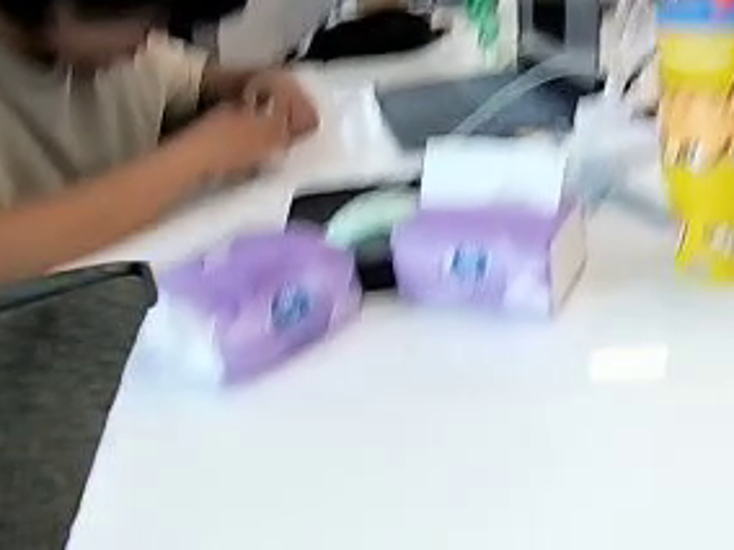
(1) Can you tell if the point at x=326, y=522 is closer to the camera than the point at x=236, y=275? (yes/no)
Solution: Yes
(2) Straight-line distance, the point at x=631, y=269 to the point at x=668, y=471?
Solution: 21.1 cm
(3) Quick one: depth of the point at x=497, y=161?
Solution: 55.8 cm
(4) Between the point at x=29, y=494 and the point at x=668, y=290, which is at greater depth?
Solution: The point at x=668, y=290
(5) I'm trying to figure out if the point at x=668, y=471 or the point at x=631, y=269 is closer to the camera. Which?
Solution: The point at x=668, y=471
(6) Find the distance between the point at x=668, y=290 and the point at x=236, y=275.
Solution: 29.4 cm
